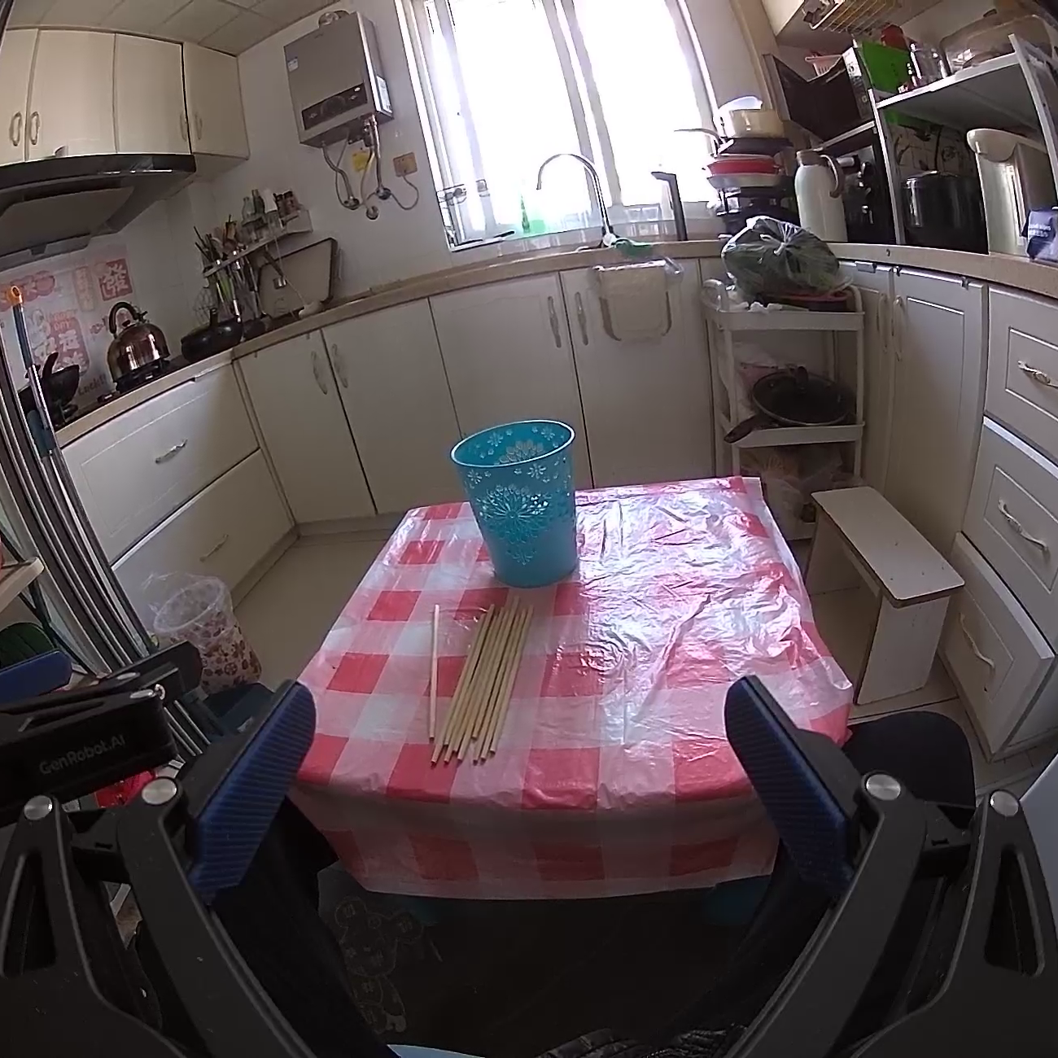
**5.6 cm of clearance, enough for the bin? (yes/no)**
No.

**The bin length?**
19.5 cm.

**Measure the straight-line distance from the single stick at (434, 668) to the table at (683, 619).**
24.7 cm.

